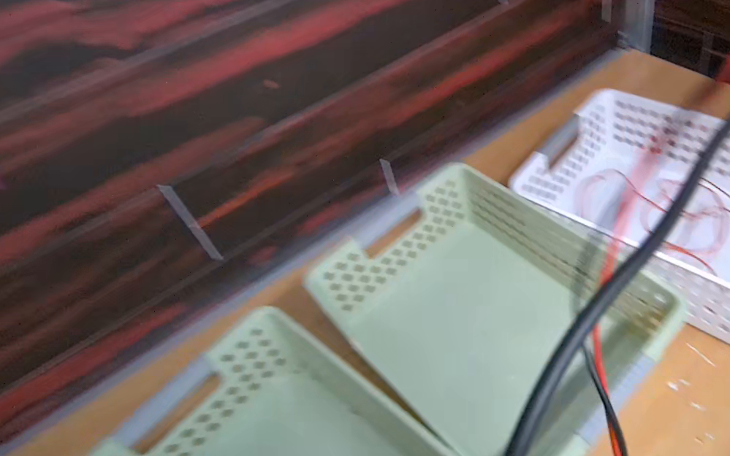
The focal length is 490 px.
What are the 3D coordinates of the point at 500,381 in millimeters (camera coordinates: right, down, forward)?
(128, 135, 443)

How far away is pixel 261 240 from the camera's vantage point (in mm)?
643

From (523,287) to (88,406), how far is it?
46.6cm

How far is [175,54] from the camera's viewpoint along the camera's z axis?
49.7 cm

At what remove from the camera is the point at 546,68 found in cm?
72.7

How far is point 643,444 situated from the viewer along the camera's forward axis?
1.205 ft

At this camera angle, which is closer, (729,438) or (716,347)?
(729,438)

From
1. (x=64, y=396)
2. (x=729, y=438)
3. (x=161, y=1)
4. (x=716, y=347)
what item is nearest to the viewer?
(x=729, y=438)

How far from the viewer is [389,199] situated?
2.300ft

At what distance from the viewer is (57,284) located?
0.562 m

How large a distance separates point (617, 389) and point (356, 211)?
0.432 m

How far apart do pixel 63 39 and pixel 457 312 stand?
0.401 metres

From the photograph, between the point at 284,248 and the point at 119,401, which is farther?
the point at 284,248

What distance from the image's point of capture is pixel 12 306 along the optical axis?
1.820 ft

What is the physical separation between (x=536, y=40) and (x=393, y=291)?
41.9cm

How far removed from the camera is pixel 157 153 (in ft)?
1.758

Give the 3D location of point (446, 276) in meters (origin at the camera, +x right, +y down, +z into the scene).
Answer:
(0.095, 0.052, 0.547)
